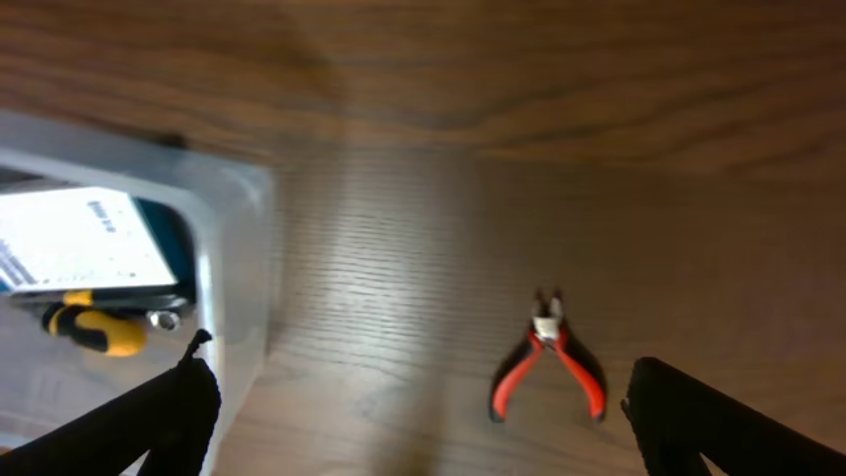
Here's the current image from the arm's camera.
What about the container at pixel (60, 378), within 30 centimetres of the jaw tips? no
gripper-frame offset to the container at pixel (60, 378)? 31.5 centimetres left, 19.6 centimetres down, 21.2 centimetres forward
